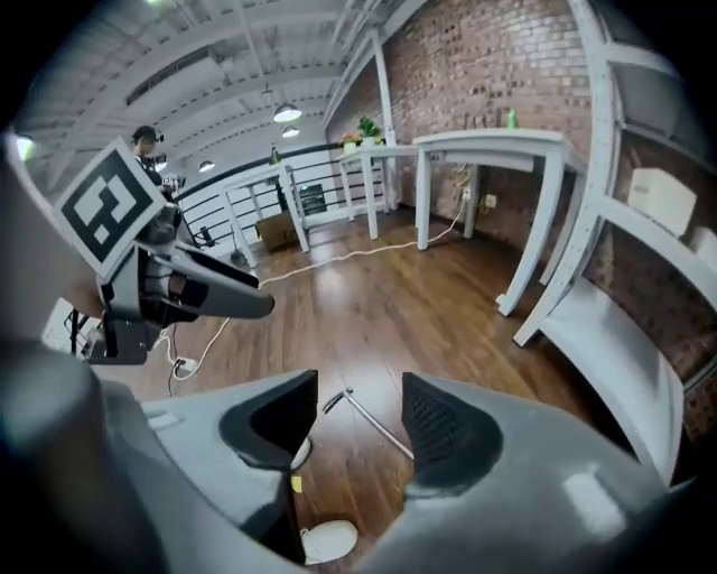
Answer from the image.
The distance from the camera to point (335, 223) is 193.9 cm.
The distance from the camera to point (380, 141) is 116.0 cm.
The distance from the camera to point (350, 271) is 108.3 cm.
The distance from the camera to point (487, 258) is 102.6 cm.
